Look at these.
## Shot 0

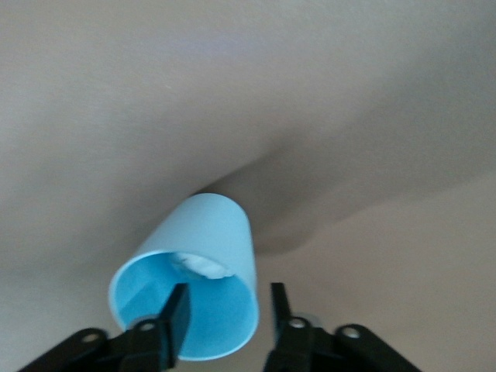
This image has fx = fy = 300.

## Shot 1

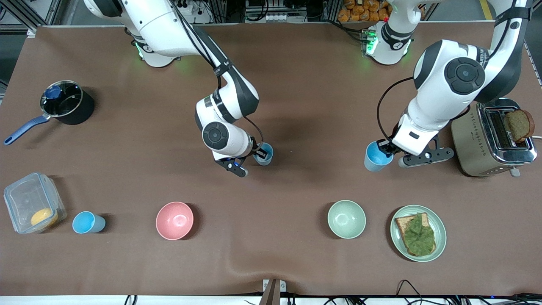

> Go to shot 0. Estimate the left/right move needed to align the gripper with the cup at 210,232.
1.0 centimeters left
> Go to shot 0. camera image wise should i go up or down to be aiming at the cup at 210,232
up
